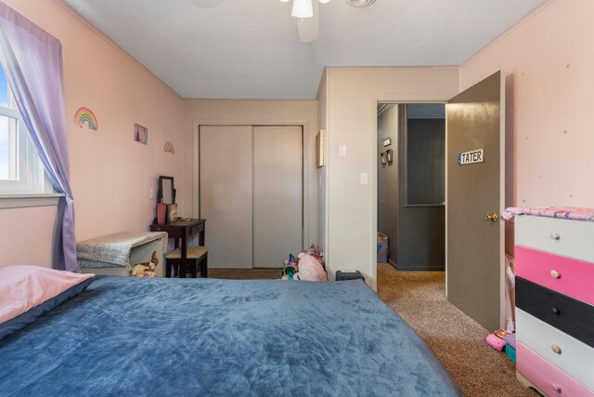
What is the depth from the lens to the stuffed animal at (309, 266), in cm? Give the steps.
Edges: (295, 276), (327, 276)
Physical size parallel to the image plane ≈ 30.8 cm
Size in the image = 327 − 295 = 32 px
Focal length ≈ 250 px
Depth = focal length × physical size / size in the image = 250 × 30.8 / 32 = 240.6 cm
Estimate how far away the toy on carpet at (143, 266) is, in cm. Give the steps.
Edges: (129, 275), (156, 254)
Physical size parallel to the image plane ≈ 27.3 cm
Size in the image = √((156 − 129)² + (275 − 254)²) = 34 px
Depth = focal length × physical size / size in the image = 250 × 27.3 / 34 = 200.7 cm
